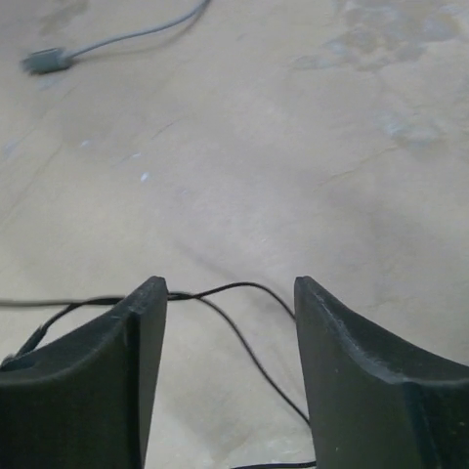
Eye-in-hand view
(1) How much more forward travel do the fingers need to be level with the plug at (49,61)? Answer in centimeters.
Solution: 28.9
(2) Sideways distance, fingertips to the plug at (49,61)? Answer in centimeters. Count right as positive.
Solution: -16.8
